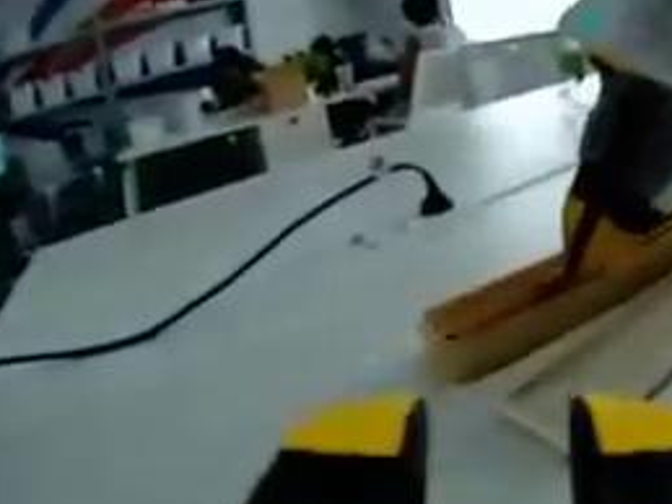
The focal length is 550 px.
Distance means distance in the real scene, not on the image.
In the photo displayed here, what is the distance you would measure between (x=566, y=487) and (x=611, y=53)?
0.193m

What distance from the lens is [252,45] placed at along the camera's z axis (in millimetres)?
4749

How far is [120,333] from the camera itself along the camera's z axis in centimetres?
46.9

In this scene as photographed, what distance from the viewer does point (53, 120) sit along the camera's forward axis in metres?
4.291

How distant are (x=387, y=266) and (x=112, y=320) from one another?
0.911 ft

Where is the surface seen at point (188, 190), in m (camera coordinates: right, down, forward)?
(-1.103, -0.402, 3.889)

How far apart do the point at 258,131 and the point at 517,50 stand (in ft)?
4.663

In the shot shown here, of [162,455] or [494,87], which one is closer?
[162,455]

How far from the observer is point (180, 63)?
14.866 feet

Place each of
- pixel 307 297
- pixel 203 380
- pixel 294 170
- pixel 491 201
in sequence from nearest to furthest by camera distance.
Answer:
pixel 203 380
pixel 307 297
pixel 491 201
pixel 294 170

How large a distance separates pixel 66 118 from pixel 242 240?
14.699 feet

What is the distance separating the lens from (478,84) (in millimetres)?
2448

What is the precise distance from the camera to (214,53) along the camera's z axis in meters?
4.619

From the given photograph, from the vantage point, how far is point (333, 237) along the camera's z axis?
579 mm

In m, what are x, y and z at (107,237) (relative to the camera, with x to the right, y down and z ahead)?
(-0.402, -0.009, 0.888)

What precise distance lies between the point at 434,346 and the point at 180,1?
193.48 inches

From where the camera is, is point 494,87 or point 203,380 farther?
point 494,87

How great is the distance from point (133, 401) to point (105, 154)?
4679 millimetres

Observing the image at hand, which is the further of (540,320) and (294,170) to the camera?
(294,170)

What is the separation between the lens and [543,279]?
0.328 meters

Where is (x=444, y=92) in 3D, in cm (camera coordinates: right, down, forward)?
(50.4, -75.5, 245.2)

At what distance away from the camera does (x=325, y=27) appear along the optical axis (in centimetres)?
493.7

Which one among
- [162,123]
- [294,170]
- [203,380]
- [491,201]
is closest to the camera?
[203,380]
